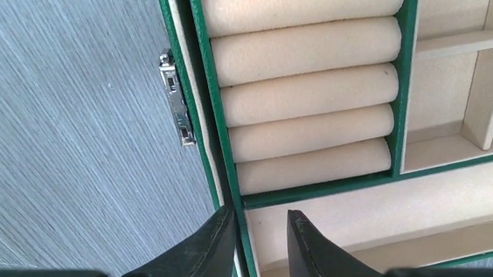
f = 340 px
Operator: How far should I advance the hand so its fingertips are level with the box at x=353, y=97? Report lengths in cm.
Robot: 1.6 centimetres
Operator: Where's the small silver latch relative to the claw, left or right?
Robot: left
Operator: Along the line the hand is pointing, how far ahead of the fingertips does the small silver latch lie? Report lengths in cm.
Robot: 2.0 centimetres
Operator: If the jaws kept going straight ahead, would they pass within 4 centimetres of the box?
Robot: no
